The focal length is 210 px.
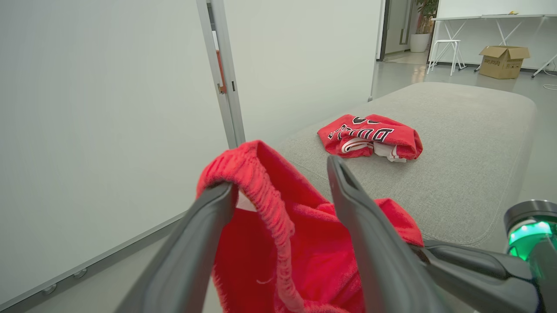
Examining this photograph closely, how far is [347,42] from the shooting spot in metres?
1.060

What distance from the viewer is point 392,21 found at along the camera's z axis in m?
3.914

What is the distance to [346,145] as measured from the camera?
487 mm

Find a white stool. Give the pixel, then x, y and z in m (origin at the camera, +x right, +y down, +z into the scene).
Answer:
[448,41], at (2.336, -1.491, 2.814)

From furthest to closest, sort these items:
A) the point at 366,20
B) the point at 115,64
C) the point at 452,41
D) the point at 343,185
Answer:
the point at 452,41 > the point at 366,20 > the point at 115,64 > the point at 343,185

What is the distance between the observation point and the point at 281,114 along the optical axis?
3.081ft

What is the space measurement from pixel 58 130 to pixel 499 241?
36.89 inches

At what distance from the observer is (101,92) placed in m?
0.526

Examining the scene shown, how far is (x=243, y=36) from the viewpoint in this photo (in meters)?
0.718

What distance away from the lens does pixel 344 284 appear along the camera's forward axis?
0.147 meters

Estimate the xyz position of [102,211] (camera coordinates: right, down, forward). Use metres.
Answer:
(-0.522, 0.183, 0.610)

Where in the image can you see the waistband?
[261, 182]

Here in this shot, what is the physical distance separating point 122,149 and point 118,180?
0.097m

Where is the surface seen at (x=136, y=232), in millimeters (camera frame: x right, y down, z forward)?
(-475, 279, 699)

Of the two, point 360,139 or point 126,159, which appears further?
point 126,159

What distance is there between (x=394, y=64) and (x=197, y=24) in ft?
13.203

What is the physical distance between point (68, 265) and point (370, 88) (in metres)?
1.595

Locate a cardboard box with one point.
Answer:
(503, 62)

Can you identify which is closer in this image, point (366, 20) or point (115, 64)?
point (115, 64)

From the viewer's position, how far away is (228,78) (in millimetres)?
736

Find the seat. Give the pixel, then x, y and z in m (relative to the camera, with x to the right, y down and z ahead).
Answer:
[457, 143], at (0.450, -0.016, 0.522)
